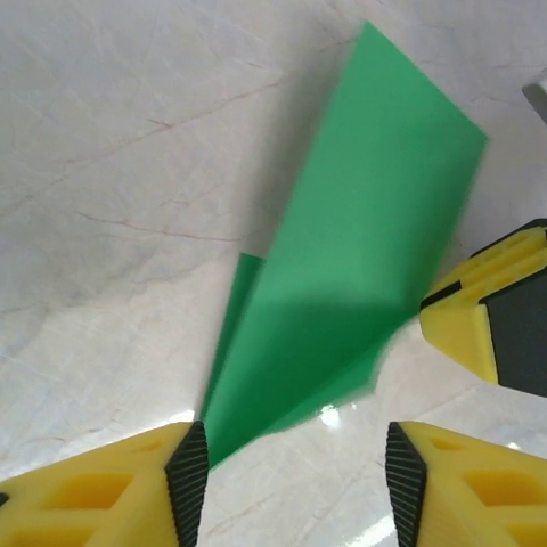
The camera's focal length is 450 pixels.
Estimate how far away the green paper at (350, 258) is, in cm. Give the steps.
True size ≈ 18.0 cm
Opposite edges: (273, 430), (430, 81)
Size in the image = sqrt((430 - 273)^2 + (430 - 81)^2) = 383 px
Depth = focal length * true size / size in the image = 450 * 18.0 / 383 = 21.1 cm
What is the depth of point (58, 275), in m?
0.15
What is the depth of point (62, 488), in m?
0.07
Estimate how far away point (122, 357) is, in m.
0.17
